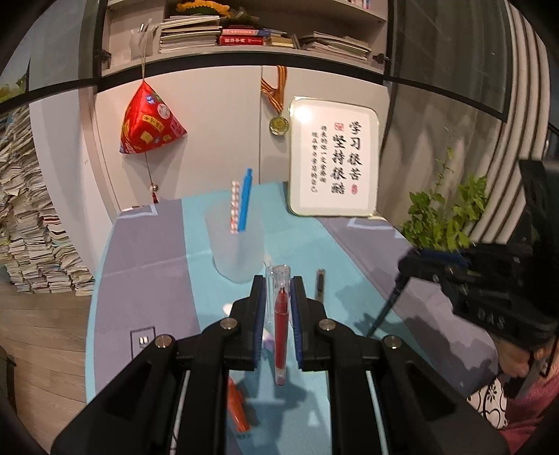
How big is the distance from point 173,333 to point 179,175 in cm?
53.9

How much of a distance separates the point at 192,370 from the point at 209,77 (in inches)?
25.69

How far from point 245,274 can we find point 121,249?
0.826 ft

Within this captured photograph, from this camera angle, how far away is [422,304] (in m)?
0.267

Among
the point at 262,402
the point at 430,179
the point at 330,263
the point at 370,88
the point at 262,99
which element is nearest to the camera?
the point at 262,402

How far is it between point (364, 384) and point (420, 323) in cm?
27.6

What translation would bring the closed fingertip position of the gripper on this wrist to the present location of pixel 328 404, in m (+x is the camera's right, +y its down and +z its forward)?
(0.050, 0.150, 0.036)

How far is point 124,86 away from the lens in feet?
1.250

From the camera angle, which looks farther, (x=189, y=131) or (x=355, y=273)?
(x=189, y=131)

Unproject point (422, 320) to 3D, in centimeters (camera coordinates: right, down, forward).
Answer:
(20.9, 13.5, 24.5)

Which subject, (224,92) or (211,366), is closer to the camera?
(211,366)

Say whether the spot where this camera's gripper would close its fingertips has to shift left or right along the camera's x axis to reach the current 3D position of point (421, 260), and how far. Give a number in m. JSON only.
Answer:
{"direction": "right", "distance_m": 0.110}

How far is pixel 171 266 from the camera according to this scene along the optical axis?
305 millimetres

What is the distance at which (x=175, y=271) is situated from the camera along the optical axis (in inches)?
11.80

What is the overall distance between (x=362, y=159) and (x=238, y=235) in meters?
0.312

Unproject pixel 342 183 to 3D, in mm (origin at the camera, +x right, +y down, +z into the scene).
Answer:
(125, -91, 418)

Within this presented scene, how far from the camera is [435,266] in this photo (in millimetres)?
128

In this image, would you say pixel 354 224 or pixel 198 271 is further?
pixel 354 224

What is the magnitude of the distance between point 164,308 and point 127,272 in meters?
0.108

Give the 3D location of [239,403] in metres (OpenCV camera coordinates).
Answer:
(-0.042, 0.175, 0.158)

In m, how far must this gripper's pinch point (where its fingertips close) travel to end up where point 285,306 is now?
0.018

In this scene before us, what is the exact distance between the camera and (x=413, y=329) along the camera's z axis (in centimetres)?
23.5

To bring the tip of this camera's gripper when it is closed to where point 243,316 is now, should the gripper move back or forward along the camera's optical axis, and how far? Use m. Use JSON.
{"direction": "back", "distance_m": 0.044}

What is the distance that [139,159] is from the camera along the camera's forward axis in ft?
1.758

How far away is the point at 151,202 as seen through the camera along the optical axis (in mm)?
637

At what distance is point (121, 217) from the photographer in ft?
1.294

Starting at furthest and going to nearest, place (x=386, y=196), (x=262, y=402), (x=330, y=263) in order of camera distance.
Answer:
(x=386, y=196), (x=330, y=263), (x=262, y=402)
